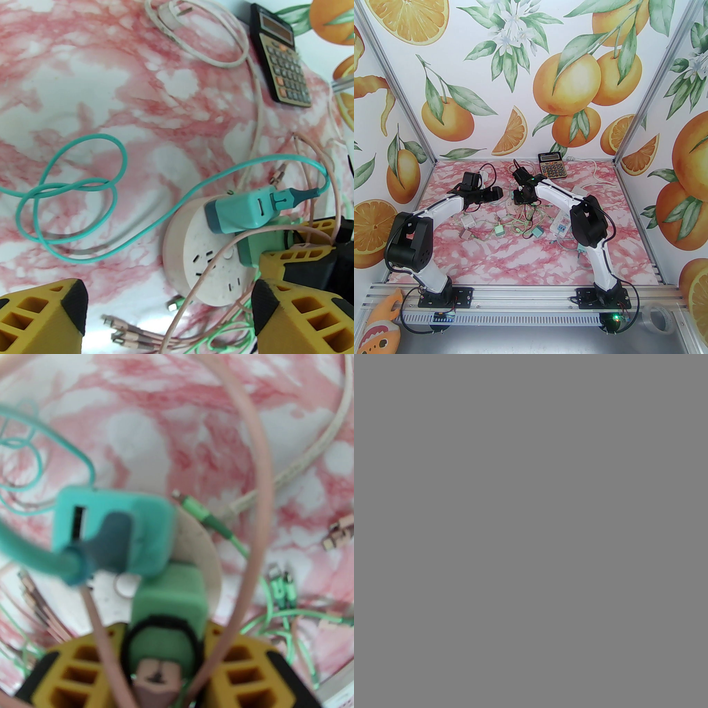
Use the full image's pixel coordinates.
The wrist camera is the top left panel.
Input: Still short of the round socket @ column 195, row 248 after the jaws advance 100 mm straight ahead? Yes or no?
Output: no
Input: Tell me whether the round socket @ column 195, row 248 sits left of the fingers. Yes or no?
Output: no
